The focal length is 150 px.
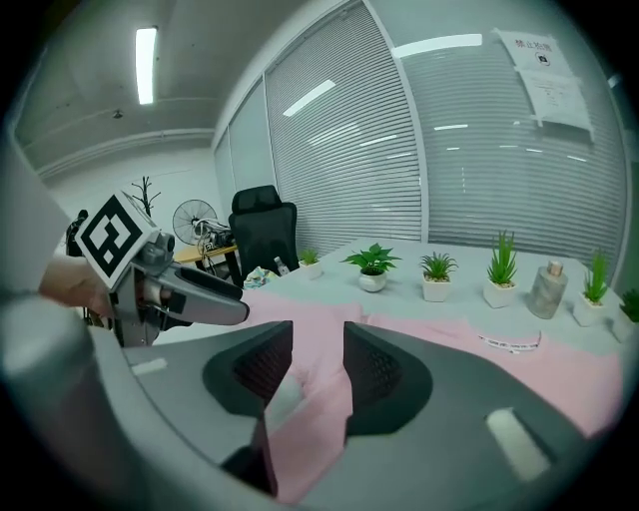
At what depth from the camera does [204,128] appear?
192.2 cm

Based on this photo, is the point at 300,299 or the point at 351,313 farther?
the point at 300,299

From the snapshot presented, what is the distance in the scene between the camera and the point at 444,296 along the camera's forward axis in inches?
8.95

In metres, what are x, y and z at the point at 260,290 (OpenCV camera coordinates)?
(-0.163, 0.111, 0.388)

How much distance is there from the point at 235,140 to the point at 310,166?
156.0cm

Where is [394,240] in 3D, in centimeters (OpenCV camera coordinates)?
(36.8, -4.9, 69.6)

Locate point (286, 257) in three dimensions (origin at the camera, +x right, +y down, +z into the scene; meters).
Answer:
(-0.252, 0.059, 1.107)

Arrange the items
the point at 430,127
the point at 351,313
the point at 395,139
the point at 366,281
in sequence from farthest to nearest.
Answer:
the point at 395,139, the point at 430,127, the point at 366,281, the point at 351,313

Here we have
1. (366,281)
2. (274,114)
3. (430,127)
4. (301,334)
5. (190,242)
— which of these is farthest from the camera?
(190,242)

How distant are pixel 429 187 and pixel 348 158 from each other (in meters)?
0.439

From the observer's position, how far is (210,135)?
214.4 centimetres

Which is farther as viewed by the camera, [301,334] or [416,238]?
[416,238]

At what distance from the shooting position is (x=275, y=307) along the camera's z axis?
1.014 feet

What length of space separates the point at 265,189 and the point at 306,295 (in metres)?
0.913

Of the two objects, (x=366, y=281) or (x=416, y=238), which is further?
(x=416, y=238)

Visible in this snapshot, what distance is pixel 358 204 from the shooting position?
79.5 centimetres

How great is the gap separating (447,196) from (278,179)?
1218mm

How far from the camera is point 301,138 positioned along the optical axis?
2.983 ft

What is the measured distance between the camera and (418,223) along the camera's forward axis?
613mm

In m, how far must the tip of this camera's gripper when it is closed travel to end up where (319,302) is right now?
0.211

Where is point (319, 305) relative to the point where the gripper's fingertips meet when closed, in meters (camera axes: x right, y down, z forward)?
(0.007, 0.062, 0.192)

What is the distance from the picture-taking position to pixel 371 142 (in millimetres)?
630

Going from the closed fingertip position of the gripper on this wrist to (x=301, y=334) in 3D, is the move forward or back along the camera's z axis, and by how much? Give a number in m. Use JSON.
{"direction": "forward", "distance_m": 0.123}

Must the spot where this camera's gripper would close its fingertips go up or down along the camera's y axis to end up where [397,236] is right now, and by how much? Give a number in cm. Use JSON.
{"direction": "up", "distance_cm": 12.3}

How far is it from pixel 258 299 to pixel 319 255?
82.0 cm

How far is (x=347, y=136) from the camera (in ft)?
2.284

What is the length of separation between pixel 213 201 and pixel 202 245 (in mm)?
2127
